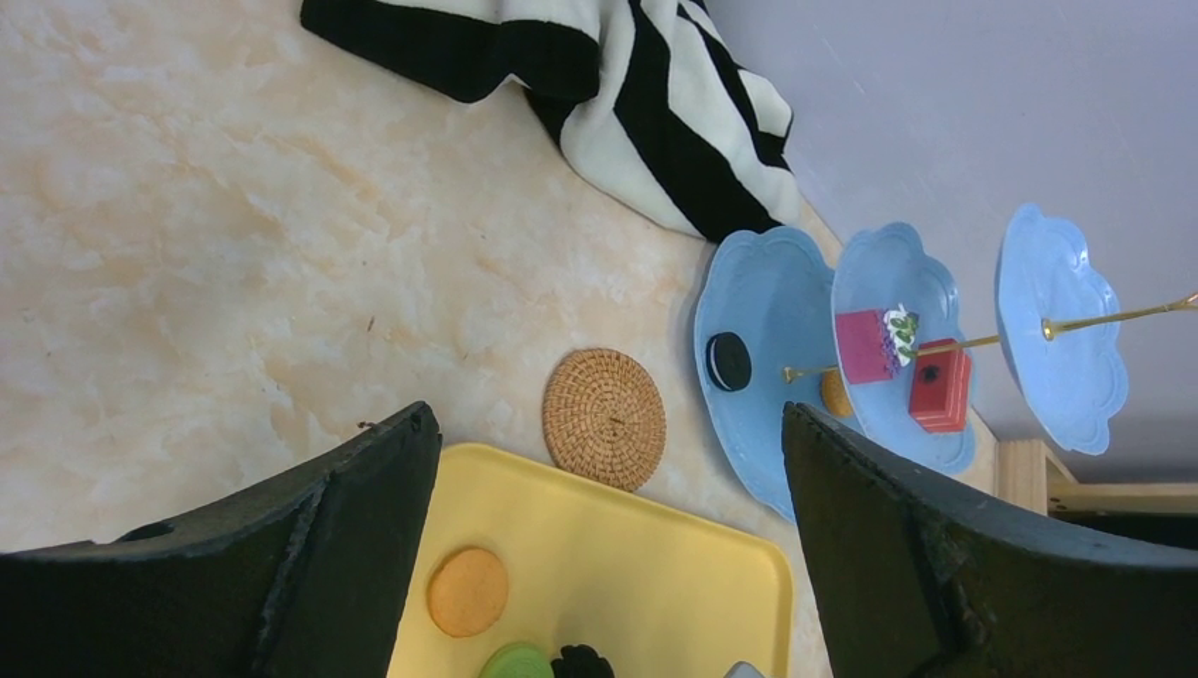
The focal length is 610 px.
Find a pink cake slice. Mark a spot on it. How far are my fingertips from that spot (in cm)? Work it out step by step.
Where the fingertips would meet: pixel (607, 417), depth ≈ 14.9 cm
Pink cake slice: pixel (862, 338), depth ≈ 39.3 cm
Forward = object depth - fingertip depth = 39.3 - 14.9 = 24.4 cm
Right of the fingertips ≈ 16.4 cm
Down from the fingertips ≈ -1.9 cm
Distance = √(forward² + right² + down²) = √(24.4² + 16.4² + (-1.9)²) = 29.5 cm
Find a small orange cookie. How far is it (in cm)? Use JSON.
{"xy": [468, 585], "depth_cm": 31.0}
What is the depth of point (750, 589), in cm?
44.6
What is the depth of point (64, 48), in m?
0.268
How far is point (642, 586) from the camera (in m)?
0.387
